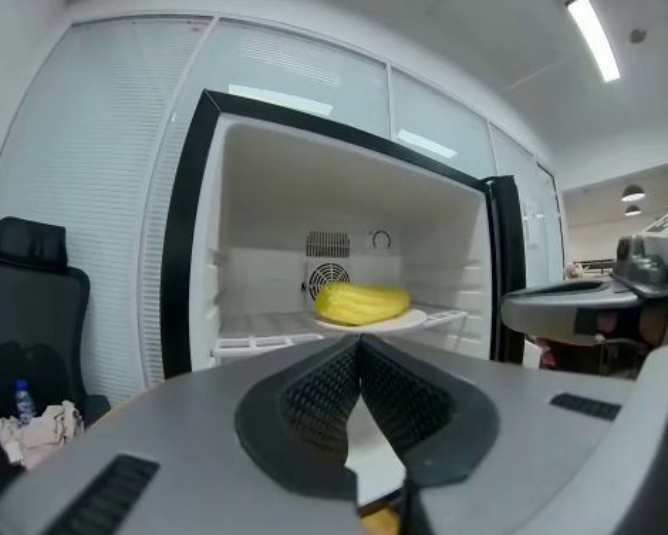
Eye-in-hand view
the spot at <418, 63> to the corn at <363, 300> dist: 178 centimetres.
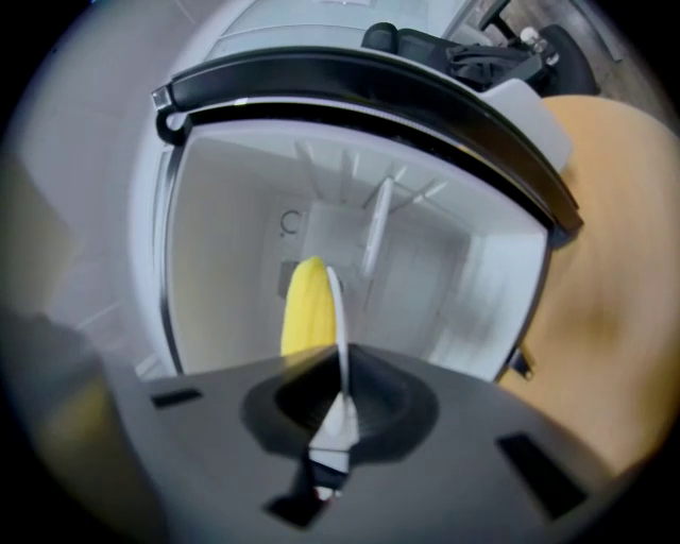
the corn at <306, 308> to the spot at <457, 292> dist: 28 centimetres.
